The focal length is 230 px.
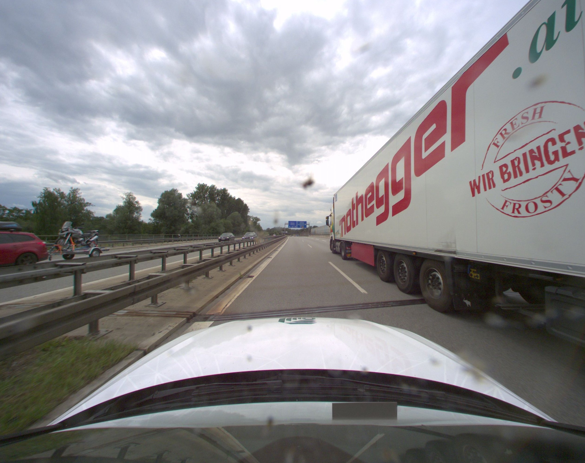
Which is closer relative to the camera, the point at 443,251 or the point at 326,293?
the point at 443,251

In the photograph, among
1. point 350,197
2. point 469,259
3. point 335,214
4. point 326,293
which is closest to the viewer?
point 469,259

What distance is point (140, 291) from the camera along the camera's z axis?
3612 millimetres

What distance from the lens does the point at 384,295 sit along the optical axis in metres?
5.50

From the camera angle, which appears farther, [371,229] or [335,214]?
[335,214]

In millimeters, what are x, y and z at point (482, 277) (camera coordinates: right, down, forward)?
(2707, 643, 3204)

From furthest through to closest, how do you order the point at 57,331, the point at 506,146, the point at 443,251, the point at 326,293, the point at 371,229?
the point at 371,229 → the point at 326,293 → the point at 443,251 → the point at 506,146 → the point at 57,331

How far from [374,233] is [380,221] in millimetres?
646

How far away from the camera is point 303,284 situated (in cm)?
689

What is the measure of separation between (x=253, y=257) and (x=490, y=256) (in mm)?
11523

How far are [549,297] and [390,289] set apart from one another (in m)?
3.26

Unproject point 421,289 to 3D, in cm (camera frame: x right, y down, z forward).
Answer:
(278, 123, 483)

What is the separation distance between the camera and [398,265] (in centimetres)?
593

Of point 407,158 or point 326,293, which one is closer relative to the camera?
point 407,158

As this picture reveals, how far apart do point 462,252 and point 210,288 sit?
5591 mm

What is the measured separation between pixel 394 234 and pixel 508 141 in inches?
133

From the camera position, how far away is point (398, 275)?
5898 mm

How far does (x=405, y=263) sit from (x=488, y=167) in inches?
119

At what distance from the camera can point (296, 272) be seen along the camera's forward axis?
9014 mm

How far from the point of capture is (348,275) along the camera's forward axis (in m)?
8.03

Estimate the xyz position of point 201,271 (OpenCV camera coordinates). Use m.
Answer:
(-2.32, 1.02, 5.78)

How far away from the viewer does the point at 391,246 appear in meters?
5.98

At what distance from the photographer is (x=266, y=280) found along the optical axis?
7469 millimetres
